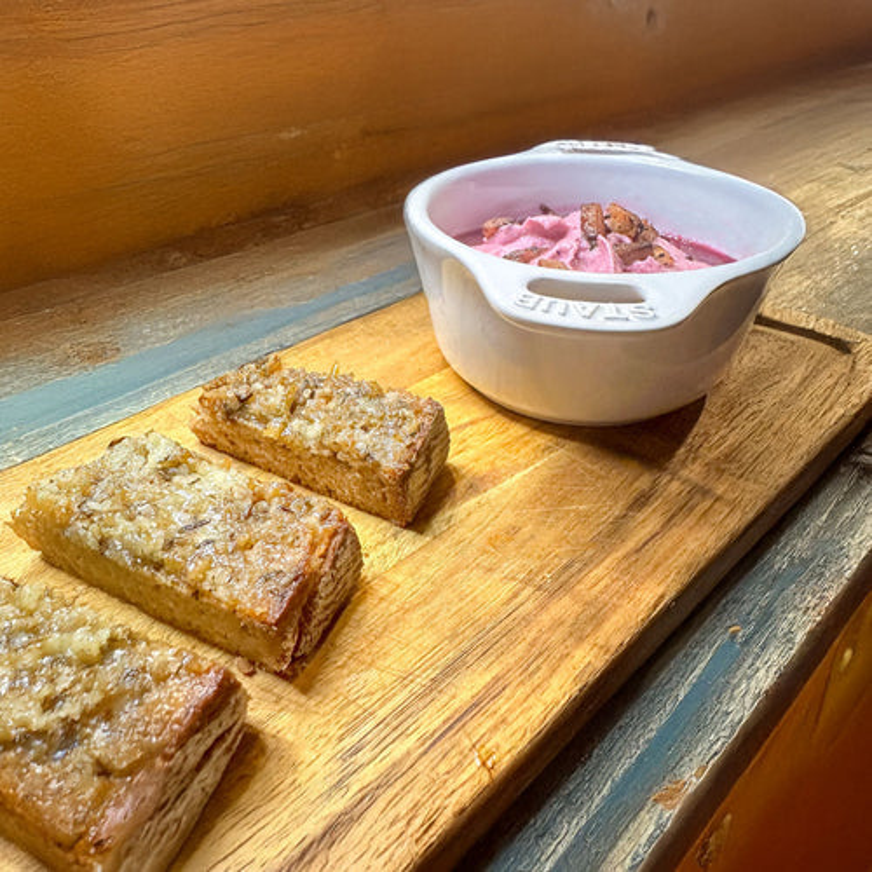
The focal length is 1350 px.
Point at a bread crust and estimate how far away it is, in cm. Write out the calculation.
Pixel: (197, 545)
Endpoints: (30, 489), (347, 593)
Span in pixels = √((347 − 30)² + (593 − 489)²) = 334 px
True span ≈ 7.7 cm
Depth = focal length × true span / span in pixels = 1350 × 7.7 / 334 = 31.1 cm
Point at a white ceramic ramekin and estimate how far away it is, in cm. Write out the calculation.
Pixel: (593, 313)
Endpoints: (426, 288), (796, 246)
Span in pixels = √((796 − 426)² + (288 − 246)²) = 372 px
True span ≈ 10.0 cm
Depth = focal length × true span / span in pixels = 1350 × 10.0 / 372 = 36.3 cm
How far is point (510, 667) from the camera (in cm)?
30.3
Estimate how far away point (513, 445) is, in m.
0.369
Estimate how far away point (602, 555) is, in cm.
33.1
